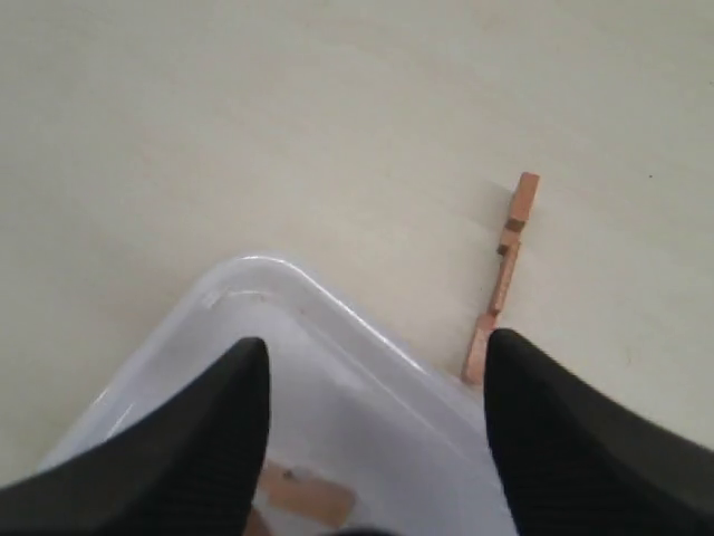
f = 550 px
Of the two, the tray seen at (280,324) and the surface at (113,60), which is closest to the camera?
tray seen at (280,324)
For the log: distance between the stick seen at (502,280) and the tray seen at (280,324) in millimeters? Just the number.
85
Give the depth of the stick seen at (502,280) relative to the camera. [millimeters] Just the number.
201
